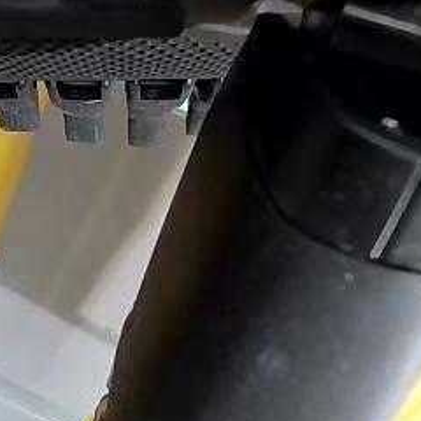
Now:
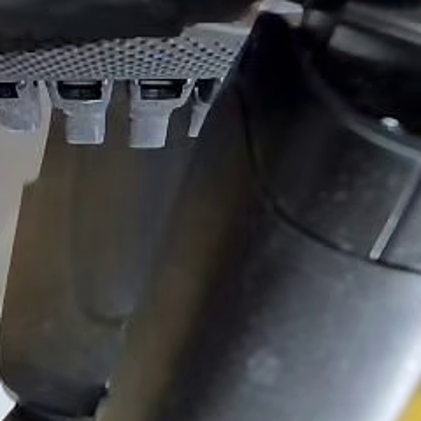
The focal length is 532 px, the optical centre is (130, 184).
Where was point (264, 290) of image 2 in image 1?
on the gripper
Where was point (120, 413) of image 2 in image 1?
on the gripper
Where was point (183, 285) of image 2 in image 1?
on the gripper
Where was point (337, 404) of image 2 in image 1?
on the gripper
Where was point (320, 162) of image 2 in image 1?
on the gripper
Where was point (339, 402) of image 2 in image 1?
on the gripper
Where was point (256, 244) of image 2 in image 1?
on the gripper
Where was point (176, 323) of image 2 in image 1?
on the gripper
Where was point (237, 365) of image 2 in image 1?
on the gripper
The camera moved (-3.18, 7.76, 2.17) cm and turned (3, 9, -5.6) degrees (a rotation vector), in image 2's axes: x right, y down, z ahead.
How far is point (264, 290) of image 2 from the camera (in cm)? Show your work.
Same point in image 1: it moves with the camera, so can't triangulate
Depth by eye ≈ 6.8 cm
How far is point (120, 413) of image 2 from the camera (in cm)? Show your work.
Same point in image 1: it moves with the camera, so can't triangulate
Depth by eye ≈ 9.6 cm
